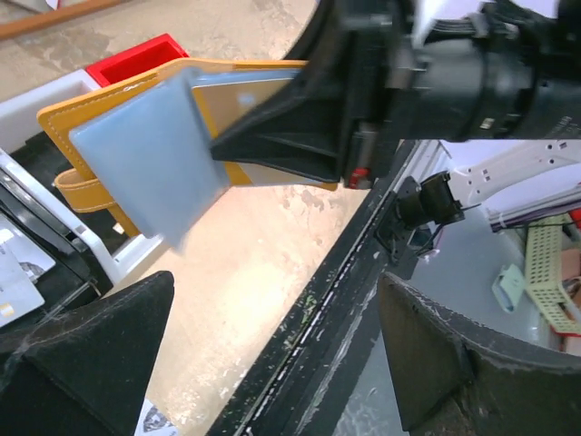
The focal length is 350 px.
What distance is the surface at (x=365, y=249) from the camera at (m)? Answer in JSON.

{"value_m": 0.622}

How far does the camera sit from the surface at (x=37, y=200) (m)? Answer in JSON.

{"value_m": 0.298}

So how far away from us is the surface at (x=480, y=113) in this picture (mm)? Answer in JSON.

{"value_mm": 162}

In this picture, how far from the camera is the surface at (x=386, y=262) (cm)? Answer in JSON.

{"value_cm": 63.7}

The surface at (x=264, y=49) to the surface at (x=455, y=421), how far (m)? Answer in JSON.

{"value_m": 0.664}

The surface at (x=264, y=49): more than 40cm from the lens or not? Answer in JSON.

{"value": true}

